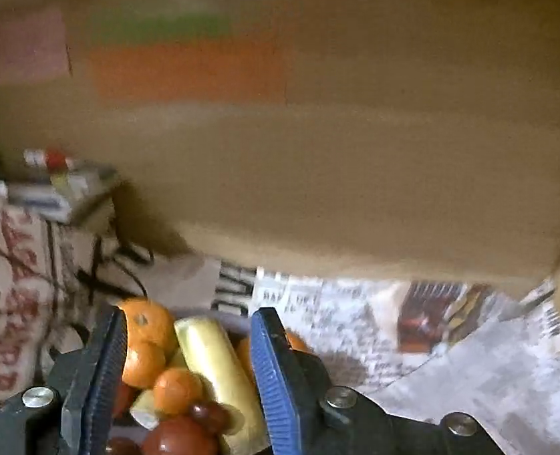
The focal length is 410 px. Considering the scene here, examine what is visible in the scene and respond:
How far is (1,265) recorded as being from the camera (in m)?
0.363

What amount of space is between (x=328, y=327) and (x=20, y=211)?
32.8 centimetres

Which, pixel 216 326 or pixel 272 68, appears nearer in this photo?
pixel 216 326

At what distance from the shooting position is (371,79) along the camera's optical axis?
0.348 meters

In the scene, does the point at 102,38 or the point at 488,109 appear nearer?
the point at 488,109

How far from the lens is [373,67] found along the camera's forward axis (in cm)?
34.2

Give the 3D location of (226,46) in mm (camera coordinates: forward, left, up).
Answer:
(355, 43, 167)

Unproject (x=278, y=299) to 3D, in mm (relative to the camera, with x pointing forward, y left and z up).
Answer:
(450, 0, -79)

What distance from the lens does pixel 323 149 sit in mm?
387

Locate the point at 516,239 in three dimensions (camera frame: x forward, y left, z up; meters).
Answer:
(0.384, -0.252, -0.013)

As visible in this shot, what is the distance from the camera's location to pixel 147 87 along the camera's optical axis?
1.268ft

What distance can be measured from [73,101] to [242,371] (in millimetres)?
343

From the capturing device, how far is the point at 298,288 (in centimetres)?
44.8

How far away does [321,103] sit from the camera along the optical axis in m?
0.367

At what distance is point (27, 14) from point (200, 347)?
0.406 meters

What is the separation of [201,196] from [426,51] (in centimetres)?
27.1

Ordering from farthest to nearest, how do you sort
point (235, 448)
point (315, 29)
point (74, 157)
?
point (74, 157)
point (315, 29)
point (235, 448)

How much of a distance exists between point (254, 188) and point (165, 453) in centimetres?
27.1

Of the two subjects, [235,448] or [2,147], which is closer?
[235,448]

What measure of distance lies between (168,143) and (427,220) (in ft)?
0.907

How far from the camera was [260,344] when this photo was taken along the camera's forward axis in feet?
0.359

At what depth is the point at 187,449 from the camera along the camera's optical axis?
8.77 inches

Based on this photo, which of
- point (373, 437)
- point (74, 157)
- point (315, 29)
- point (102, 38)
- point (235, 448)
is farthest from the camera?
point (74, 157)
